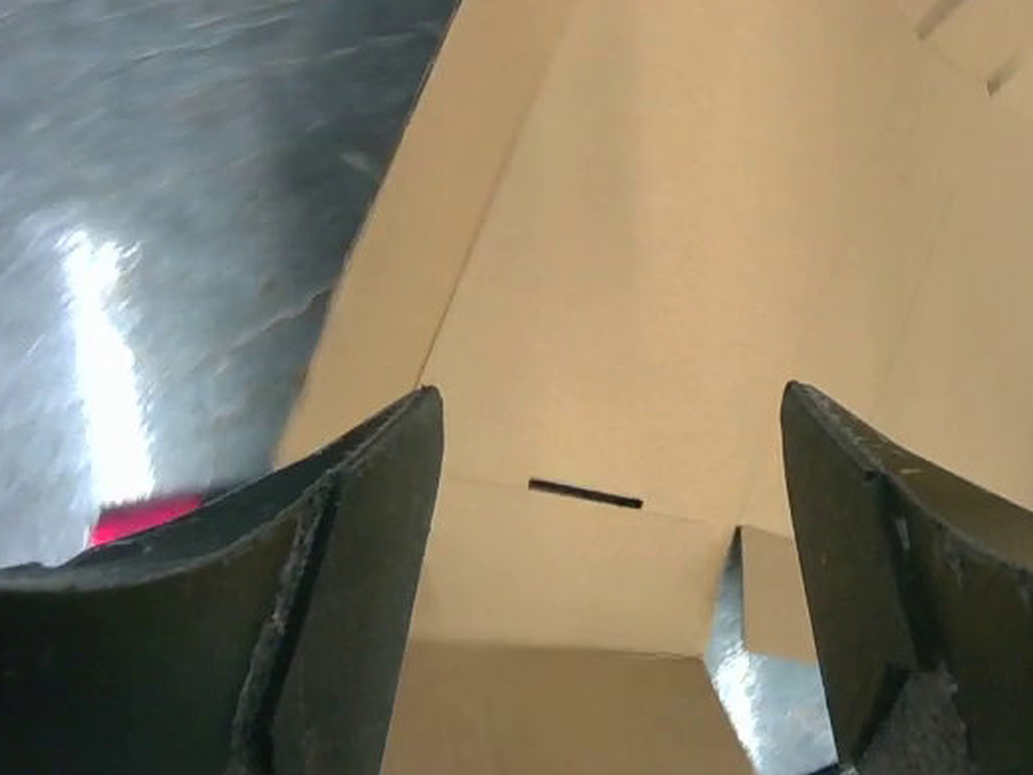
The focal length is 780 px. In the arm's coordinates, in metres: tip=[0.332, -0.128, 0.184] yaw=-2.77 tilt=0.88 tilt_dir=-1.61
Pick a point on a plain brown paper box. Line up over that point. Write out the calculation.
Plain brown paper box: at (698, 173)
Going straight down, the gripper lands at: (439, 322)
Gap right in the picture ~ 0.112 m
Gap up in the picture ~ 0.056 m
Picture right, in the arm's axes = (cos(yaw), sin(yaw)) = (cos(-2.77), sin(-2.77)) = (-0.932, -0.363)
Picture up, in the arm's axes = (-sin(yaw), cos(yaw)) = (0.363, -0.932)
Move = gap right * picture right + gap up * picture up = 0.112 * (-0.932, -0.363) + 0.056 * (0.363, -0.932) = (-0.084, -0.093) m
Target = tip + move = (0.332, -0.128) + (-0.084, -0.093) = (0.248, -0.221) m
Length of the move = sqrt((-0.084)**2 + (-0.093)**2) = 0.125 m
Lined up already (within 0.02 m)? 0.125 >= 0.02, so no
